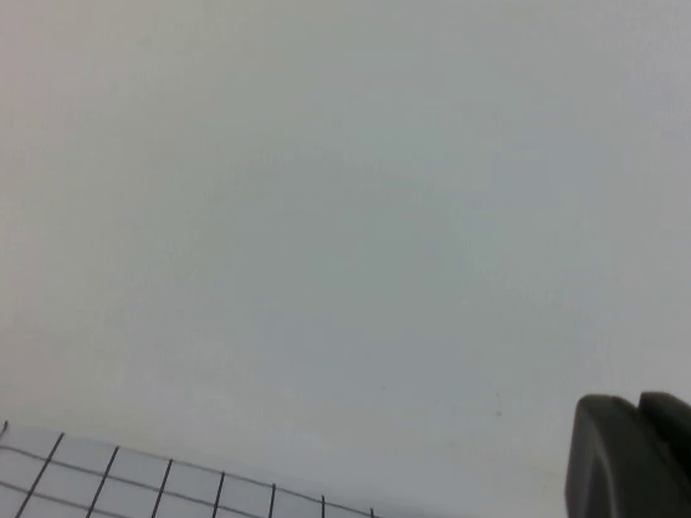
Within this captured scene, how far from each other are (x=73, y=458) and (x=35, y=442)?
3.7 centimetres

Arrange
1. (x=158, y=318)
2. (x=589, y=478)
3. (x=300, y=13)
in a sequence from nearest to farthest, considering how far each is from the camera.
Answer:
(x=589, y=478)
(x=300, y=13)
(x=158, y=318)

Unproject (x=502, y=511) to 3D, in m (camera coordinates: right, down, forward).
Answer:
(0.153, 0.246, 0.737)

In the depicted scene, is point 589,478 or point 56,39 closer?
point 589,478

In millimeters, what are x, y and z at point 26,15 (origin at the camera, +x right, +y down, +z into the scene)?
(-225, -172, 532)

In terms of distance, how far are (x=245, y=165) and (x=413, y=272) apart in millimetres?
165

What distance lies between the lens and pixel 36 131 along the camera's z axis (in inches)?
22.29

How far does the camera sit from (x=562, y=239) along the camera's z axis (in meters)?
0.620

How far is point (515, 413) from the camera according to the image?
2.262 feet

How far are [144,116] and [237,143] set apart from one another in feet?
0.235

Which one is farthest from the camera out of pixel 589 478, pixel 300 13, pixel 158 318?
pixel 158 318

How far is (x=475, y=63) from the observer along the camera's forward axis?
0.559m

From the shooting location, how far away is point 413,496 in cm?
72.5

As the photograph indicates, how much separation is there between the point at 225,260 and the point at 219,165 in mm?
81

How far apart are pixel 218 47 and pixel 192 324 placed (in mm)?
232

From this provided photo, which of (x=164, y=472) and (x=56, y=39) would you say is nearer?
(x=56, y=39)

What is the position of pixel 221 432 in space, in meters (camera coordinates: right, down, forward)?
(-0.113, 0.159, 0.686)

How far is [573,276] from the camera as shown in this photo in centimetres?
63.5

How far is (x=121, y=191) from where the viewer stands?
588 millimetres

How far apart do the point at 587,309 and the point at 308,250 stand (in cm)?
24.5

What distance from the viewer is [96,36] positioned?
539 mm

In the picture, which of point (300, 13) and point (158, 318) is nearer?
point (300, 13)

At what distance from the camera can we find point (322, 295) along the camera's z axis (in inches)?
24.86
